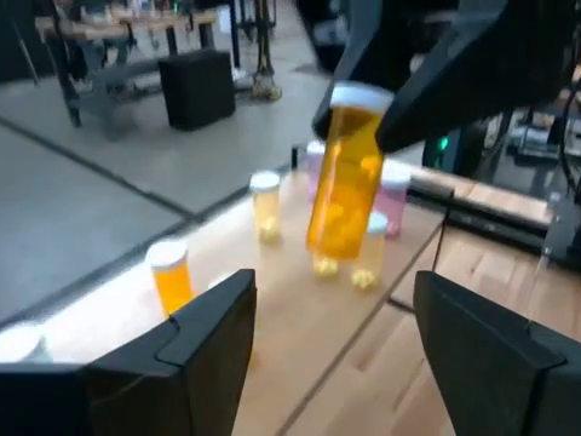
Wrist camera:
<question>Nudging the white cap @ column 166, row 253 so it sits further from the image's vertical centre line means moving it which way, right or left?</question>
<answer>left</answer>
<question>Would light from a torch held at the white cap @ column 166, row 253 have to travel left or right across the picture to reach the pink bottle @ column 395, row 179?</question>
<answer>right</answer>
